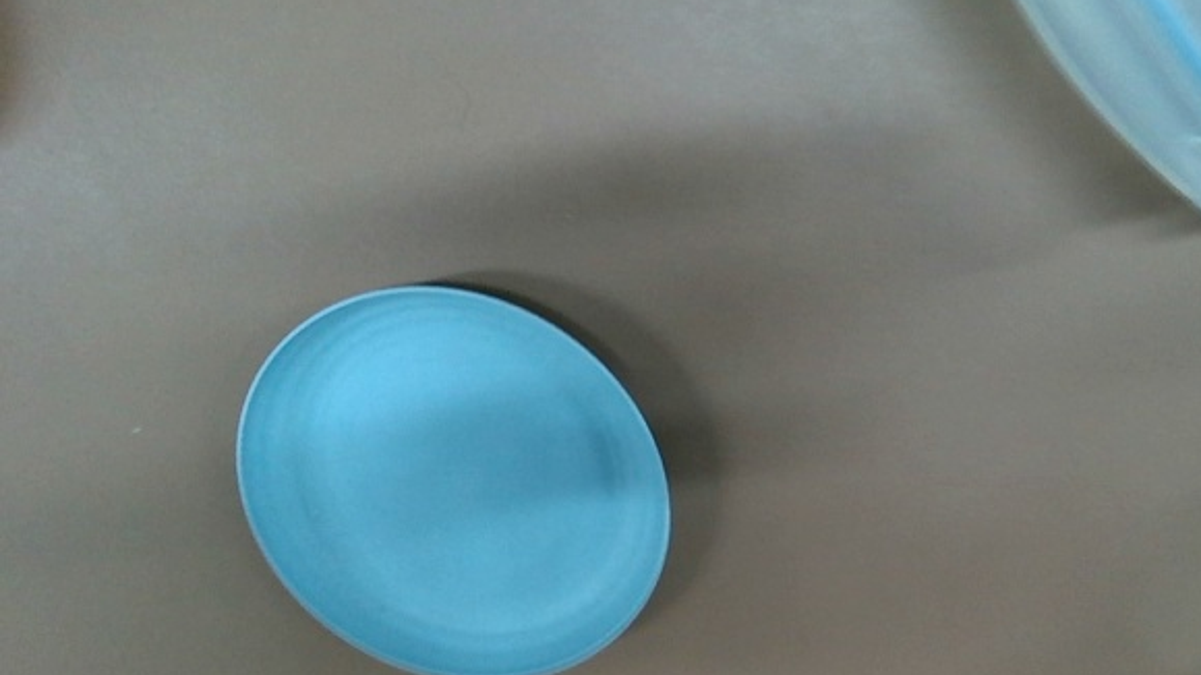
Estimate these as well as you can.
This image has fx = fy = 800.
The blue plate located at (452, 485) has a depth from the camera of 38.3 centimeters.
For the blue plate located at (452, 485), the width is 20.4 centimeters.
